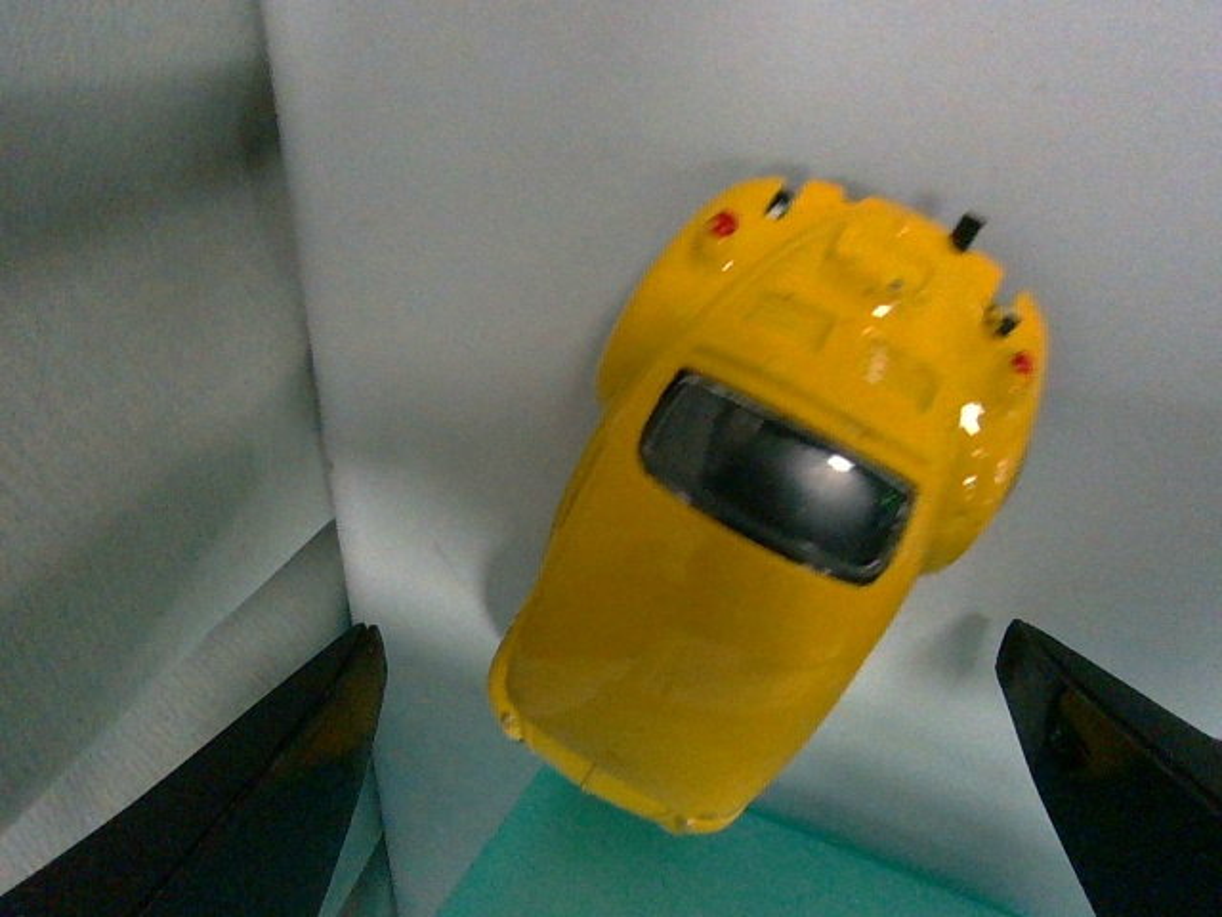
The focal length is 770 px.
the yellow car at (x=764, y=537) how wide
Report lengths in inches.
1.4 inches.
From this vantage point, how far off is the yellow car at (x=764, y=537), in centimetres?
7.3 centimetres.
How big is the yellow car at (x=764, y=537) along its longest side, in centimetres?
8.2 centimetres.
